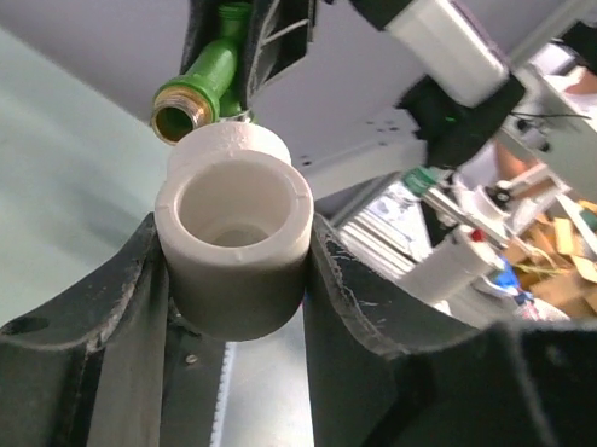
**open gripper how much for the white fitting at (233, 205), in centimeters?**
A gripper closing on the white fitting at (233, 205) needs an opening of about 3.2cm.

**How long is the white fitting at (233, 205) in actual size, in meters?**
Along its longest axis, the white fitting at (233, 205) measures 0.054m.

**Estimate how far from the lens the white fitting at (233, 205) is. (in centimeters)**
The estimated depth of the white fitting at (233, 205) from the camera is 12.3cm.

